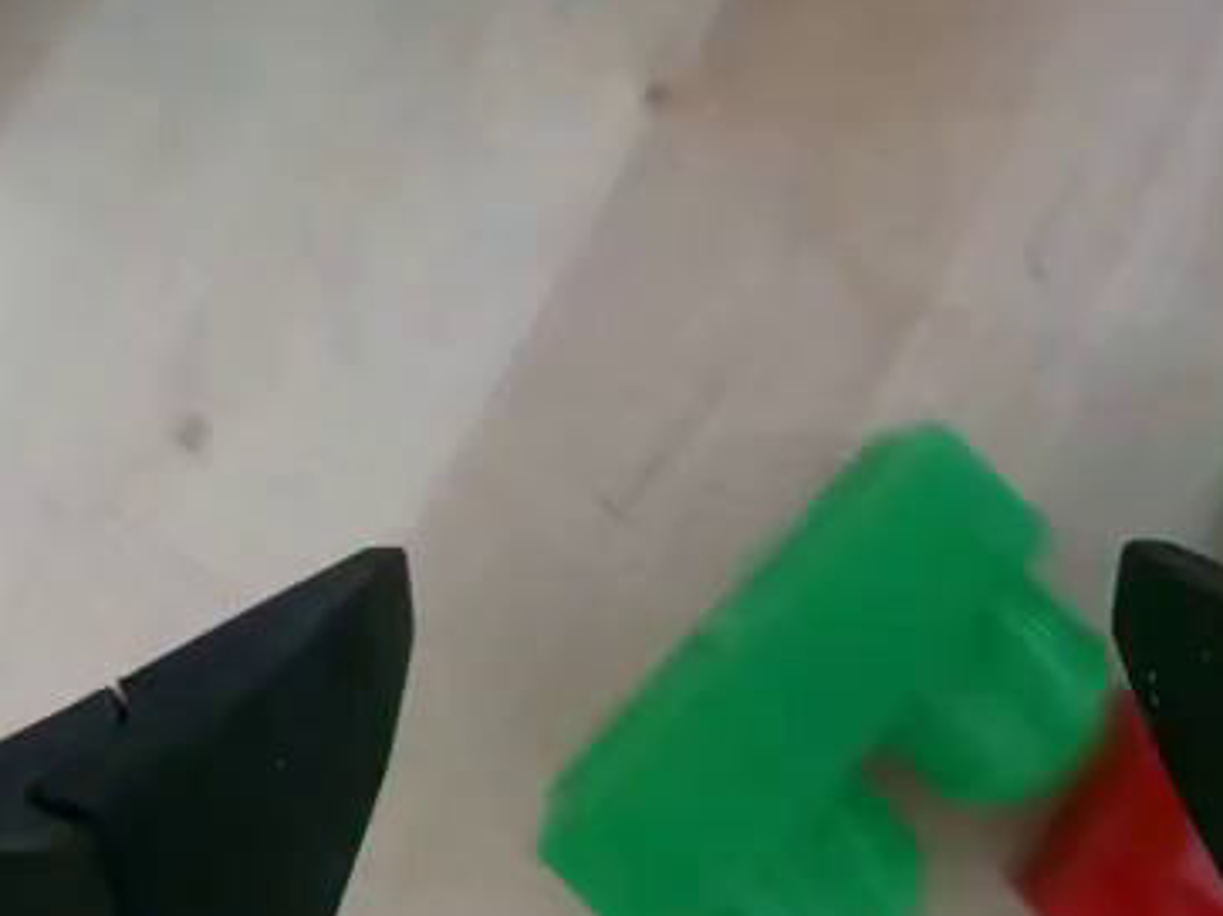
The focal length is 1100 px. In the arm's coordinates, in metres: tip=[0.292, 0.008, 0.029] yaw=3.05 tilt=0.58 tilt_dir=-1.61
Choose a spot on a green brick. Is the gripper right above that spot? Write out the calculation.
Green brick: pixel (832, 701)
Spot straight below the gripper: (746, 591)
Error right in the picture ≈ 0.009 m
Error up in the picture ≈ -0.012 m
Picture right, in the arm's axes = (cos(yaw), sin(yaw)) = (cos(3.05), sin(3.05)) = (-0.996, 0.091)
Picture up, in the arm's axes = (-sin(yaw), cos(yaw)) = (-0.091, -0.996)
Move = error right * picture right + error up * picture up = 0.009 * (-0.996, 0.091) + (-0.012) * (-0.091, -0.996) = (-0.008, 0.013) m
Target = tip + move = (0.292, 0.008) + (-0.008, 0.013) = (0.284, 0.021) m
Distance to move = sqrt((-0.008)^2 + 0.013^2) = 0.015 m
Lined up (within 0.02 m)? 0.015 < 0.02, so yes
